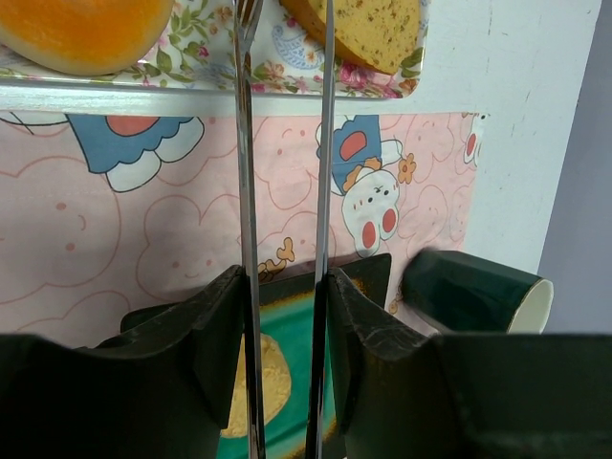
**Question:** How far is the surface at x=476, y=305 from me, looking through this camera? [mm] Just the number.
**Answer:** 307

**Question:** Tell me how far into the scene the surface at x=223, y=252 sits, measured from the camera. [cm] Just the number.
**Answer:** 23.8

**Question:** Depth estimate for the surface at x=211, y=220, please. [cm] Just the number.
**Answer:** 22.7

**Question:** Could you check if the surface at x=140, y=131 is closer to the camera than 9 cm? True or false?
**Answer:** False

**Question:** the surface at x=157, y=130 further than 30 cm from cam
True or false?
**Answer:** False

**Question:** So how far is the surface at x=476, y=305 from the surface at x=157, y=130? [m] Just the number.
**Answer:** 0.271

